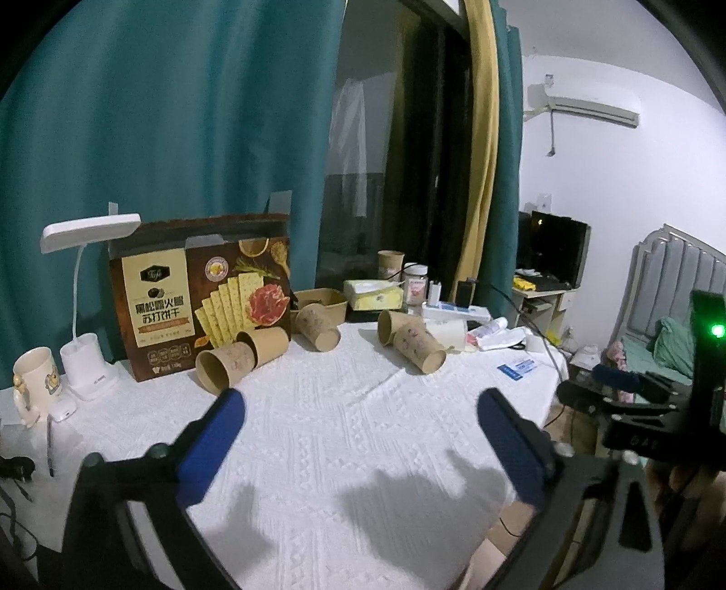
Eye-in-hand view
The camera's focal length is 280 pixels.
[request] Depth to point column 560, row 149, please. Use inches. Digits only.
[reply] 59.2
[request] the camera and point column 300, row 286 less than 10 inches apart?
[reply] no
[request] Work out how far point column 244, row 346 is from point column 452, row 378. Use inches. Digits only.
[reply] 14.6
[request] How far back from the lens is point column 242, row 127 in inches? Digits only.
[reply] 18.3
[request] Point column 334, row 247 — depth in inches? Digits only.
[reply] 57.6
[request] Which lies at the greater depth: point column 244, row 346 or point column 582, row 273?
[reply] point column 582, row 273
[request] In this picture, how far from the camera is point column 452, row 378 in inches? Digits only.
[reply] 19.0
